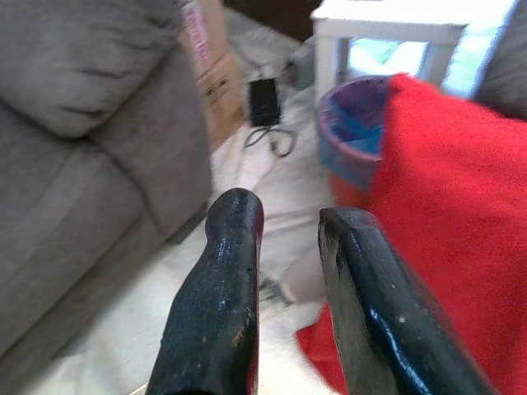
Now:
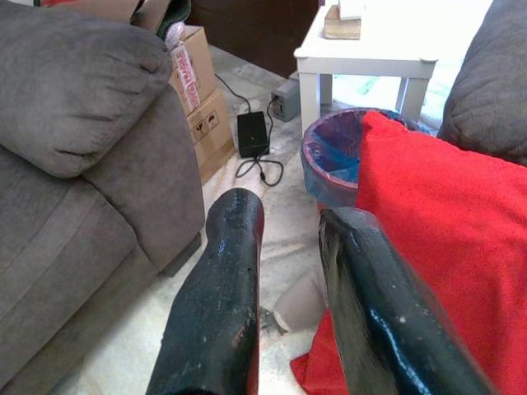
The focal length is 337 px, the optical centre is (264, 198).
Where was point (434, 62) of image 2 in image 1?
[463, 27]
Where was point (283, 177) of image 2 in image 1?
[295, 147]
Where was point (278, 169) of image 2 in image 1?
[290, 140]
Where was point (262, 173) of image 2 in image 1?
[272, 143]
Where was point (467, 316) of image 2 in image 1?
[489, 296]
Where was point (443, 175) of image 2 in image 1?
[477, 145]
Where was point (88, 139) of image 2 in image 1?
[93, 96]
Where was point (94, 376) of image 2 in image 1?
[102, 337]
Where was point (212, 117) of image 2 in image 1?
[222, 82]
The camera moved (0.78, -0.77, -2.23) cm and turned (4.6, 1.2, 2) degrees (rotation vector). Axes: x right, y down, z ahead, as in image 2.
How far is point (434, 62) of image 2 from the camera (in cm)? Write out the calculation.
In image 1: (463, 27)
Lens distortion: small
Without the rotation = (463, 27) rotated by (-4.6, -1.2, -2) degrees = (441, 55)
Parallax in x = 441 − 434 = 7 px, too small to triangulate
Estimated depth ≈ 74.5 cm
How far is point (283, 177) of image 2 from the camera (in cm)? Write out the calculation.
In image 1: (295, 147)
Lens distortion: small
Without the rotation = (295, 147) rotated by (-4.6, -1.2, -2) degrees = (286, 174)
Parallax in x = 286 − 283 = 3 px, too small to triangulate
Estimated depth ≈ 103.0 cm
